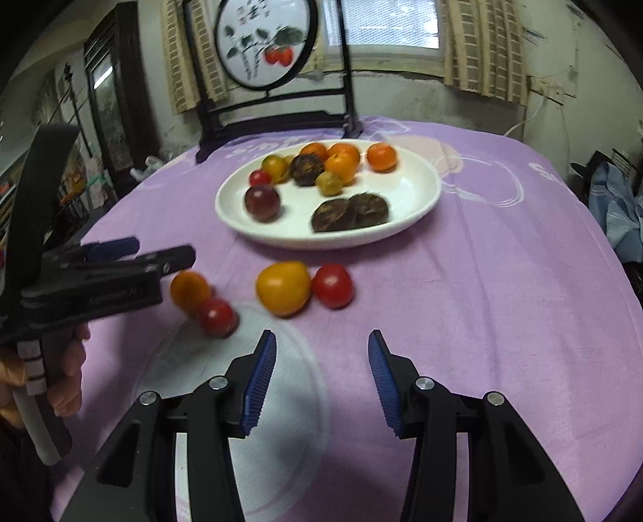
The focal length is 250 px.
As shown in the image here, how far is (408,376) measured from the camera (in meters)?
0.083

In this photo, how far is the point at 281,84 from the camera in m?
0.368

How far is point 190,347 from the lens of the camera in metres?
0.167

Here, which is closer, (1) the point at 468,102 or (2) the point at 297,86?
(1) the point at 468,102

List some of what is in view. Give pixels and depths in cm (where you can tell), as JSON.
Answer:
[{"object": "white oval plate", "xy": [417, 196], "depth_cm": 25.2}, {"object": "round painted screen", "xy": [263, 44]}, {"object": "yellow-orange fruit", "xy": [282, 286], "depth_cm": 16.4}, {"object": "orange fruit", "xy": [190, 289], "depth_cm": 17.4}, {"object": "red tomato", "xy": [216, 317], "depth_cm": 16.1}]

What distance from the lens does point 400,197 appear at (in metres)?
0.262

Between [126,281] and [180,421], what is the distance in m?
0.073

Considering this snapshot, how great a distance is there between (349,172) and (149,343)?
276mm

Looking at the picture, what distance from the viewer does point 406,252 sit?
21.0 cm

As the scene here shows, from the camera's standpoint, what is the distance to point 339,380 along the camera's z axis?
0.143 meters

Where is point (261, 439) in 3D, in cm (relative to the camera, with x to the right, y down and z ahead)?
(-3.7, 9.9, 12.0)

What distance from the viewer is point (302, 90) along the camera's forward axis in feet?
2.896

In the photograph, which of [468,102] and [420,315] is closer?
[420,315]

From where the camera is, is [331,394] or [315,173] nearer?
[331,394]

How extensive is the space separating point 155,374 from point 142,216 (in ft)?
0.992

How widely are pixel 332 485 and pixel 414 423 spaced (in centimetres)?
8.1

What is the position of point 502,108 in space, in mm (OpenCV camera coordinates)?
(748, -691, 649)

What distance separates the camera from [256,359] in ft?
0.305
